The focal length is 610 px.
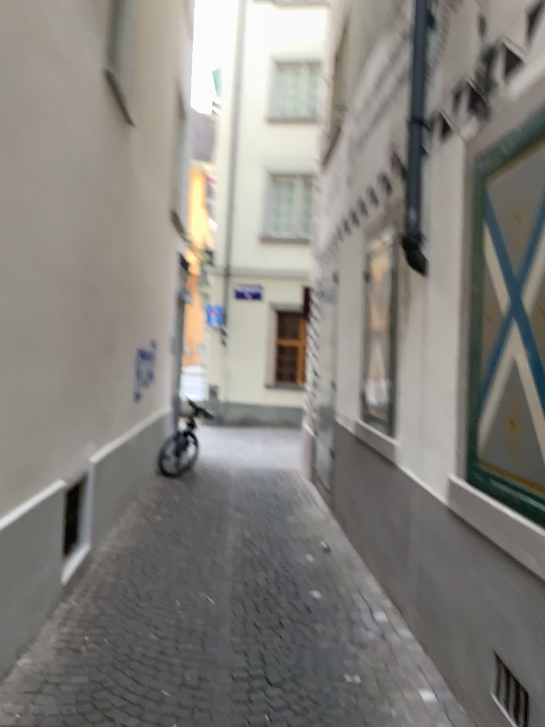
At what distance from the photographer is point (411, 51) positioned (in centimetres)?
361

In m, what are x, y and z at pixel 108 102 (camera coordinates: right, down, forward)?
(-1.24, -1.93, 4.57)

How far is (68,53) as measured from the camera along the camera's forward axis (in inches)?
135

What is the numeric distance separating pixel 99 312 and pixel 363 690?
3046 millimetres

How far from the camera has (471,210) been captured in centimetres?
275

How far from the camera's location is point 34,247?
2.96 meters

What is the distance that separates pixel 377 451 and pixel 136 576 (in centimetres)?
191

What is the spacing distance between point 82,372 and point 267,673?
218 centimetres

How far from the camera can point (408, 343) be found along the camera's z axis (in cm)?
387

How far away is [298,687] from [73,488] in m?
1.93

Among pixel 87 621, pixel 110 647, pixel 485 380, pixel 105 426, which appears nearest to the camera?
pixel 485 380

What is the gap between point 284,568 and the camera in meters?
4.62

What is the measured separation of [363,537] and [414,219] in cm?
258

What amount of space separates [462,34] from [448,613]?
2.81 m

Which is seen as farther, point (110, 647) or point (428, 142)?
point (428, 142)

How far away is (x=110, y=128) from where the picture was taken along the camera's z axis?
4695 mm

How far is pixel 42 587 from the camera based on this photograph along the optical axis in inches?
131

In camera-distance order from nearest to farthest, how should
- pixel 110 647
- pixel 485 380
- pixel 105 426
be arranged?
pixel 485 380, pixel 110 647, pixel 105 426

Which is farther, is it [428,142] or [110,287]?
[110,287]

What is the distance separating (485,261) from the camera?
8.63 feet

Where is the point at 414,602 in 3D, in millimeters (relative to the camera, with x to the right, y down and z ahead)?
(808, 1381, 3520)

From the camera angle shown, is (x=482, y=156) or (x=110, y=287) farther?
(x=110, y=287)

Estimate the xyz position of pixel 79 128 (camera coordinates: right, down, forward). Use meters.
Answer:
(-1.17, -1.41, 3.70)
